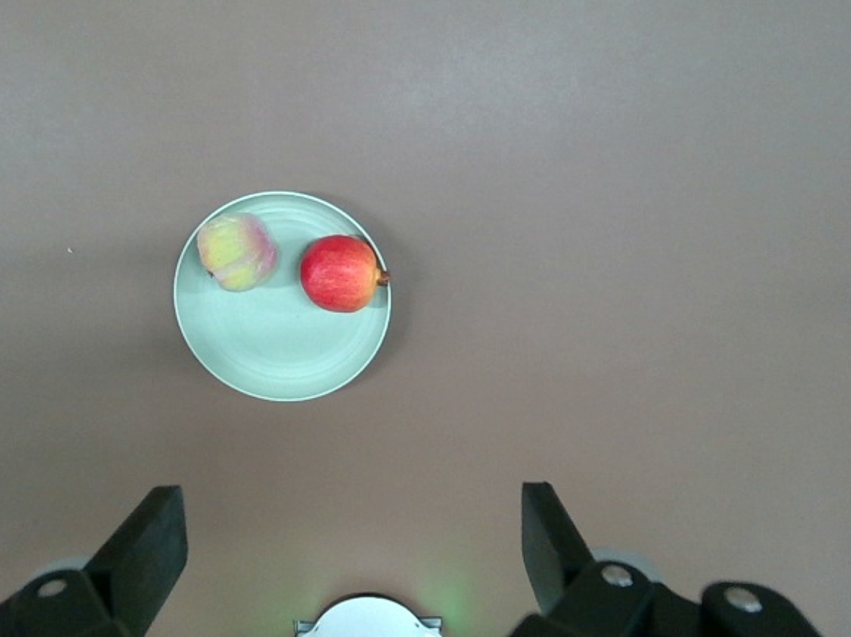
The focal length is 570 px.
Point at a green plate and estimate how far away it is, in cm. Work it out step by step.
Pixel: (278, 348)
Opposite edges: (282, 192), (282, 400)
Apparent size = 400 − 192 = 208 px
True size ≈ 22.3 cm
Depth = focal length × true size ÷ apparent size = 570 × 22.3 ÷ 208 = 61.1 cm
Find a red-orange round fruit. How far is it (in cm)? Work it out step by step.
Pixel: (339, 272)
Opposite edges: (311, 244), (369, 301)
Apparent size = √((369 − 311)² + (301 − 244)²) = 81 px
True size ≈ 7.9 cm
Depth = focal length × true size ÷ apparent size = 570 × 7.9 ÷ 81 = 55.6 cm
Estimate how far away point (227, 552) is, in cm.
69.6
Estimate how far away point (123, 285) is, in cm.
61.7
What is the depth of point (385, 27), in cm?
55.6
